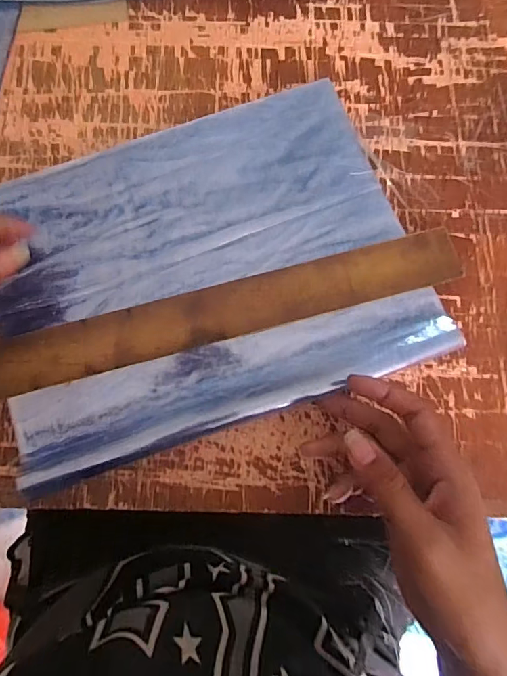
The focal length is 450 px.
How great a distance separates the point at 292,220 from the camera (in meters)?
0.401

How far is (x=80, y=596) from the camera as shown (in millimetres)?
467

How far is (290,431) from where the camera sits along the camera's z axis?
0.405 meters

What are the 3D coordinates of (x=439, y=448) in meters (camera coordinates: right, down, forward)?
(0.119, 0.067, 0.333)

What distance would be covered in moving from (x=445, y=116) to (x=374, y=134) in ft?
0.247

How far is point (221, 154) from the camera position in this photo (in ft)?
1.296

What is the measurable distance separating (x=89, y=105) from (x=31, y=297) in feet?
0.664

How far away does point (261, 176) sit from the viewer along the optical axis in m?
0.401

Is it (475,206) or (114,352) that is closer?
(114,352)

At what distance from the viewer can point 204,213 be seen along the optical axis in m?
0.392

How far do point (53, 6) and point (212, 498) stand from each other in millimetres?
506

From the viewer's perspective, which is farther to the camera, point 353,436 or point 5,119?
point 5,119

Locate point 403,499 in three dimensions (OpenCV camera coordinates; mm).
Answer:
(88, 94, 314)

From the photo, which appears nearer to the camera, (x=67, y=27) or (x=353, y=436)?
(x=353, y=436)

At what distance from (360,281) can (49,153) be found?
0.316 meters

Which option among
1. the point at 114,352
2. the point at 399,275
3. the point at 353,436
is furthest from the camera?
the point at 399,275

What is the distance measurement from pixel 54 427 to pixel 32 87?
1.083 ft

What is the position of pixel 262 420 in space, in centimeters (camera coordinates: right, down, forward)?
(0.4, 6.5, 40.2)

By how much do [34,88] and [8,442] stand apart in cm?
33.9

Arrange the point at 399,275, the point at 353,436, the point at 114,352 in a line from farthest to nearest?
the point at 399,275 → the point at 114,352 → the point at 353,436

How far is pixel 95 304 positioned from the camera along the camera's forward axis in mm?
373

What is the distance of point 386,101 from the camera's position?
0.440m

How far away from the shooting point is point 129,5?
15.99 inches
